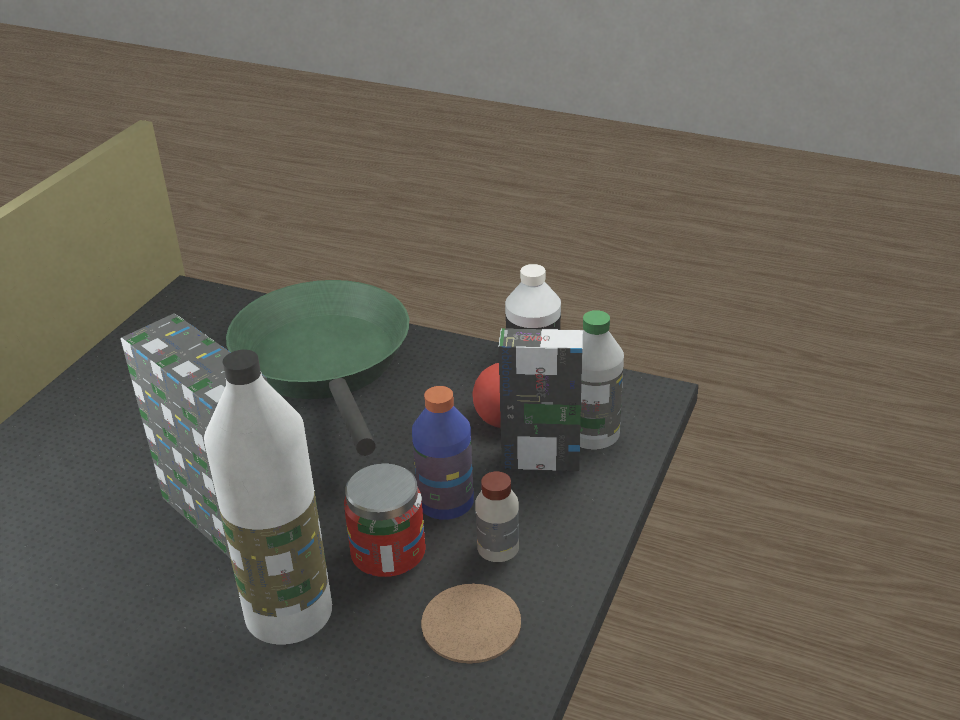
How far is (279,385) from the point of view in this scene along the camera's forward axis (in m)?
1.389

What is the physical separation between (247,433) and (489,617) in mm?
322

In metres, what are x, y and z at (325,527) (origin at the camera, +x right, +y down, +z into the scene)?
(-0.169, 0.184, 1.222)

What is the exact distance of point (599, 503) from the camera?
1.239m

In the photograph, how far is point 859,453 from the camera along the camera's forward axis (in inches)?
106.84

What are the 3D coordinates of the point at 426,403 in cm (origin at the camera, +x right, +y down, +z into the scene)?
(-5.6, 4.5, 116.2)

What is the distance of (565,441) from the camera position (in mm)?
1259

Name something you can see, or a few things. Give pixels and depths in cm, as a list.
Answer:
- bottle (497, 518): 113.4 cm

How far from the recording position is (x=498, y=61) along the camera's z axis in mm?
4465

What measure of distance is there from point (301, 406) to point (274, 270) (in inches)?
86.08

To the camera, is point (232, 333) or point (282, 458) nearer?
point (282, 458)

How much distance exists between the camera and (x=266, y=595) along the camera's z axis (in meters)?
1.050

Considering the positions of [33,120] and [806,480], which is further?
[33,120]

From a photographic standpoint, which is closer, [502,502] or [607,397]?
[502,502]

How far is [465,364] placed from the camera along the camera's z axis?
1463 mm

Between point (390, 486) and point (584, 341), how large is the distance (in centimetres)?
28.3

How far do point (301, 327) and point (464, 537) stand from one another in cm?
47.2

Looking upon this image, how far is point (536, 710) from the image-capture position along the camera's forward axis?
1.018 m
